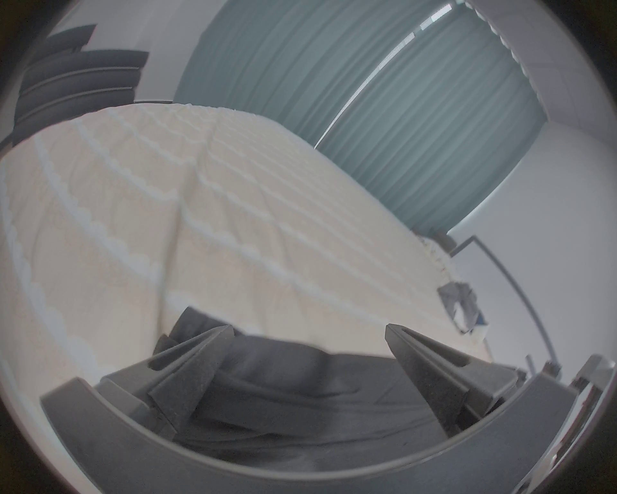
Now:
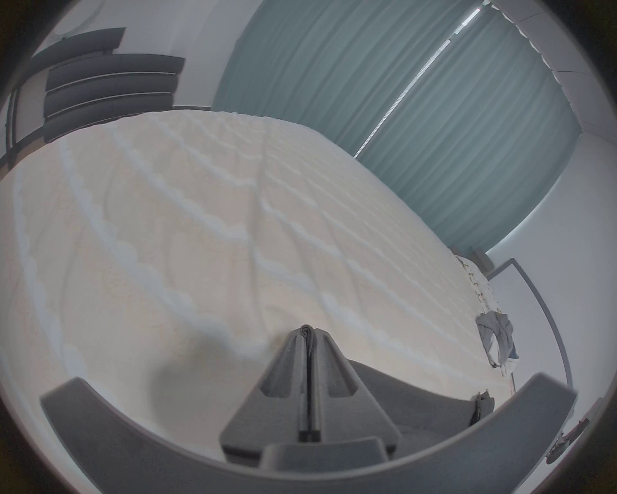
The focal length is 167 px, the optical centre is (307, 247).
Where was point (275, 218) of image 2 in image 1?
[208, 188]
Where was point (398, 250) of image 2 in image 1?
[344, 222]
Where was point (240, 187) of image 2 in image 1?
[180, 165]
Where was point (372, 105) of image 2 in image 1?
[333, 95]
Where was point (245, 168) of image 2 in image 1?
[188, 150]
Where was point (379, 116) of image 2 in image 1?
[339, 105]
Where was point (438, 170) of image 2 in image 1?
[398, 156]
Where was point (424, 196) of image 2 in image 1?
[385, 181]
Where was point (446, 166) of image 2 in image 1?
[405, 152]
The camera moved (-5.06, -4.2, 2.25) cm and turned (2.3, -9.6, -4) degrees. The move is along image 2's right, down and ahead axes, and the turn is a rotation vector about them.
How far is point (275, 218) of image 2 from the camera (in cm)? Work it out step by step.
In image 1: (208, 188)
Lens distortion: too large to triangulate
Depth by eye ≈ 18.7 cm
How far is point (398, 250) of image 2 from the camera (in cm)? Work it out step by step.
In image 1: (344, 222)
Lens distortion: too large to triangulate
Depth by eye ≈ 35.3 cm
